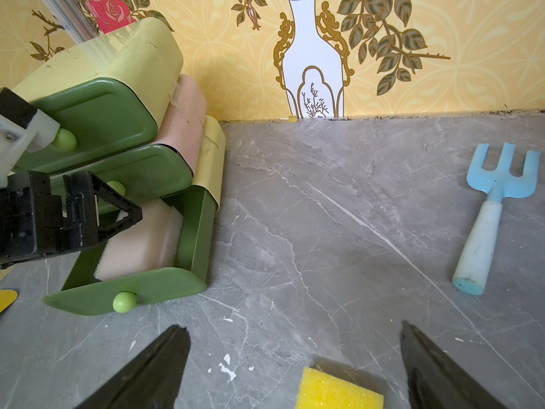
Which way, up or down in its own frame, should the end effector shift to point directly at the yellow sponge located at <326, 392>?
down
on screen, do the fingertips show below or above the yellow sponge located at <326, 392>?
above
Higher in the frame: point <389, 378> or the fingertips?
the fingertips
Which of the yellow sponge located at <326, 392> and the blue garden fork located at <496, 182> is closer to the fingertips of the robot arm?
the yellow sponge
